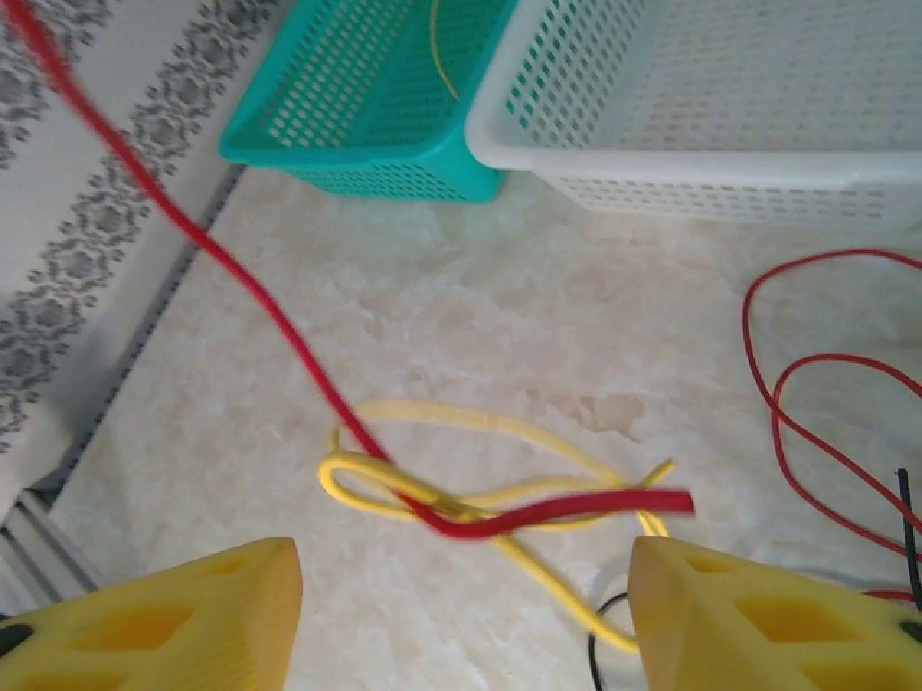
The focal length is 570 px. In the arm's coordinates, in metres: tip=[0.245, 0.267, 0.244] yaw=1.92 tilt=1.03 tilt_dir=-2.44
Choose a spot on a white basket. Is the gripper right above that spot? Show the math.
White basket: pixel (772, 111)
Where the gripper would land: (697, 618)
Offset right in the image ≈ 0.101 m
Offset up in the image ≈ 0.284 m
Image right, in the arm's axes = (cos(yaw), sin(yaw)) = (cos(1.92), sin(1.92)) = (-0.342, 0.940)
Image up, in the arm's axes = (-sin(yaw), cos(yaw)) = (-0.940, -0.342)
Move = offset right × image right + offset up × image up = 0.101 × (-0.342, 0.940) + 0.284 × (-0.940, -0.342) = (-0.302, -0.002) m
New position = tip + move = (0.245, 0.267) + (-0.302, -0.002) = (-0.057, 0.265) m
Length of the move = √((-0.302)² + (-0.002)²) = 0.302 m
Lined up (within 0.02 m)? 0.302 ≥ 0.02, so no
